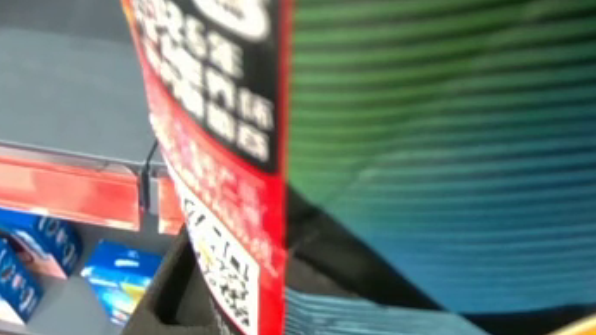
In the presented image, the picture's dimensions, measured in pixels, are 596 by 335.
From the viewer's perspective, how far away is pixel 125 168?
0.375 meters

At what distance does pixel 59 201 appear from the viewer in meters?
0.397

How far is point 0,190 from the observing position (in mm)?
407

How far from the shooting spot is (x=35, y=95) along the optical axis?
0.424 meters

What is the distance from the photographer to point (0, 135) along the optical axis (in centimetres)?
40.1

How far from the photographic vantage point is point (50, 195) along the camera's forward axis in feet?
1.302

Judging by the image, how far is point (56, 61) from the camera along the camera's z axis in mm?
443

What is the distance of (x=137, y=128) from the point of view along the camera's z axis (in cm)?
39.7
